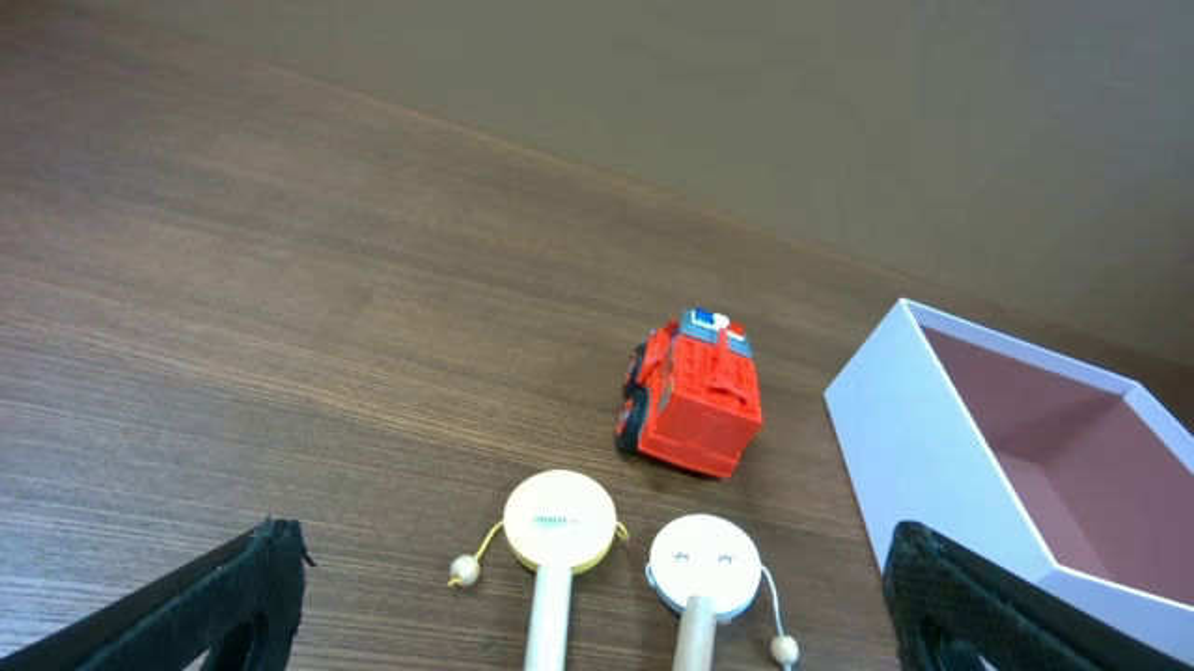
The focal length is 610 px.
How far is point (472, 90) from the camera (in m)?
0.571
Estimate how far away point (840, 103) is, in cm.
57.3
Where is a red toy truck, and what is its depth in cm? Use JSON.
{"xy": [691, 420], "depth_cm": 28.8}
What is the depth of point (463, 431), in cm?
30.6
